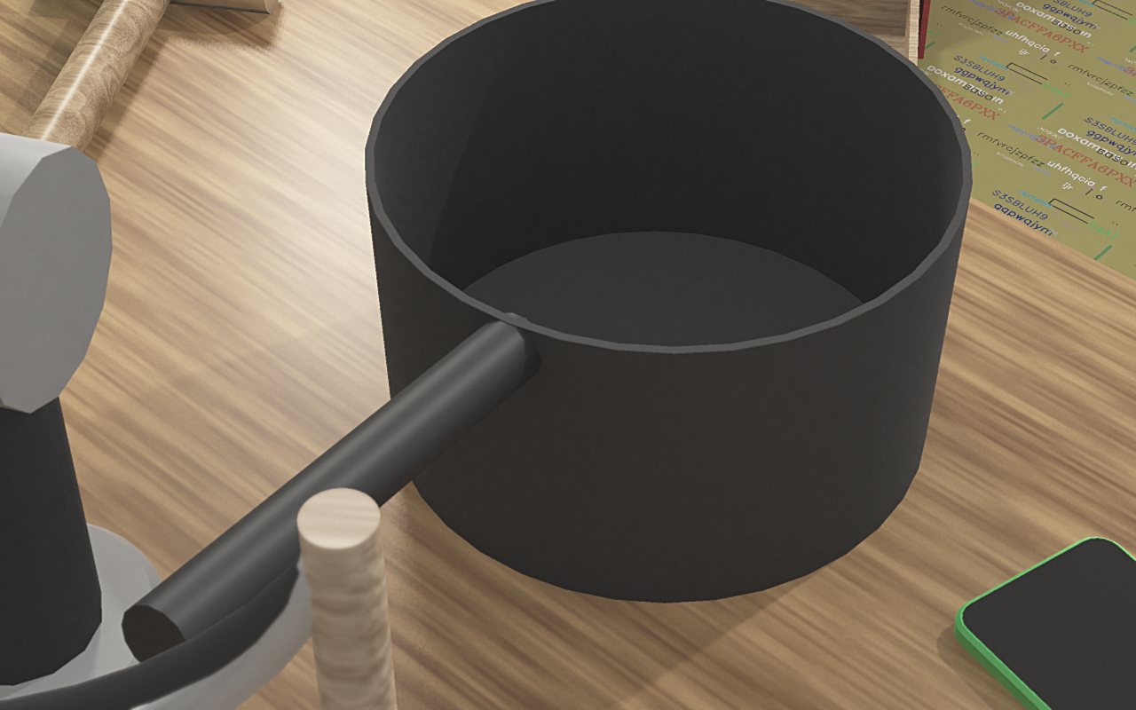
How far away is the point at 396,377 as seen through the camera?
0.754 m

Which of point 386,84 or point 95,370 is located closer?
point 95,370

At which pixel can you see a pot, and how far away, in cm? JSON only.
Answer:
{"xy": [643, 240], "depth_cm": 87.3}

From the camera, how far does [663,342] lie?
0.829 m

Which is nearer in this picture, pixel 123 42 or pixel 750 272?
pixel 750 272

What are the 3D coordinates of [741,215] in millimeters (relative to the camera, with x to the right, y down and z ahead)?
(67, -54, 864)

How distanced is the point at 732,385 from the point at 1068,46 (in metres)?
1.605

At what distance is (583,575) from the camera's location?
73.6cm

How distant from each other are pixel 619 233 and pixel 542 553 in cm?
18.3

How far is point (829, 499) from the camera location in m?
0.726

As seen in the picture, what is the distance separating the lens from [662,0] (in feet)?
2.652

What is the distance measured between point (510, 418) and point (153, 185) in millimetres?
273

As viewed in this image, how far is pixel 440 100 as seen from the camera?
788 mm

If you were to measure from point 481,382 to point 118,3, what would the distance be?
0.389m

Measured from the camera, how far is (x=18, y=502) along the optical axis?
24.60 inches

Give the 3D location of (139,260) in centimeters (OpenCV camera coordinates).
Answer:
(-16.8, -3.7, 87.2)

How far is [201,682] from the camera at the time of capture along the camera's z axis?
441mm

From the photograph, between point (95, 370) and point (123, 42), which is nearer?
point (95, 370)
